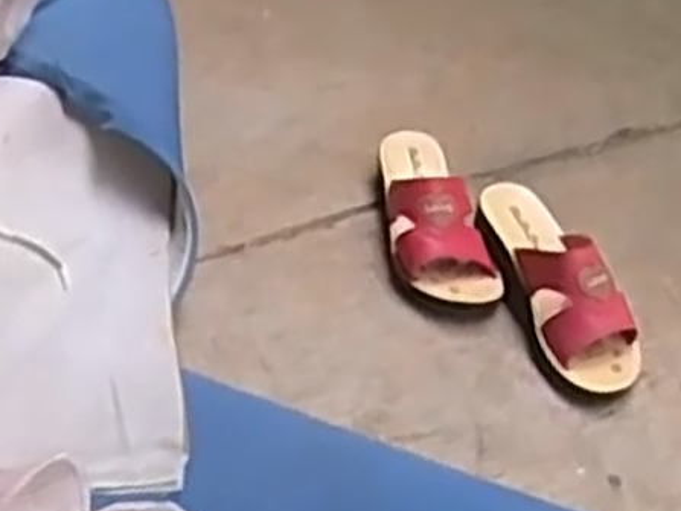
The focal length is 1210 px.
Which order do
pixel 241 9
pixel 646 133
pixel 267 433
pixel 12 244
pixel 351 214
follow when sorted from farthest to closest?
1. pixel 241 9
2. pixel 646 133
3. pixel 351 214
4. pixel 12 244
5. pixel 267 433

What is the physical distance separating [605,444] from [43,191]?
0.526 metres

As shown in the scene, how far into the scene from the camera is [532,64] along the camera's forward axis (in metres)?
1.316

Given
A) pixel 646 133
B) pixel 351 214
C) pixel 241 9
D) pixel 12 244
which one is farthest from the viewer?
pixel 241 9

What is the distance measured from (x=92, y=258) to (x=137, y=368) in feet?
0.440

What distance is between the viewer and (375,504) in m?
0.865

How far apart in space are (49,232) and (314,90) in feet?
1.125

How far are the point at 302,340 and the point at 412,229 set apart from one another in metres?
0.136

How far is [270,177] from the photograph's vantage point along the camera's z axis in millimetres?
1178

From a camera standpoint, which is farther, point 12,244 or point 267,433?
point 12,244

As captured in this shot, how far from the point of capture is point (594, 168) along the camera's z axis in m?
1.209

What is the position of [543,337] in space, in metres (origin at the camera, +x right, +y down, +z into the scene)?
(0.166, 0.067, 0.997)

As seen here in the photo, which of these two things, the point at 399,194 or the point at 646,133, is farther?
the point at 646,133

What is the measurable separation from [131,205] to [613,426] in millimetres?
447

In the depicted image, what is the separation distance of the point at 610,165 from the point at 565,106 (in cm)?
9.5

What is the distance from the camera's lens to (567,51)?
1.346m

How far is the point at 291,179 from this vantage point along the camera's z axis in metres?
1.178

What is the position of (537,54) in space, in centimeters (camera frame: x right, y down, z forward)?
(21.7, -22.2, 133.1)

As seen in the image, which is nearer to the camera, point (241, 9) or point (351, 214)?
point (351, 214)

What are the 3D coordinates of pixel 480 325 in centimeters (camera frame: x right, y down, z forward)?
(11.9, 5.9, 103.3)

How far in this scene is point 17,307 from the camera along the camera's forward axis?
98.4cm

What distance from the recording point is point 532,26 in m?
1.371

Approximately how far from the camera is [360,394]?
98.4 cm
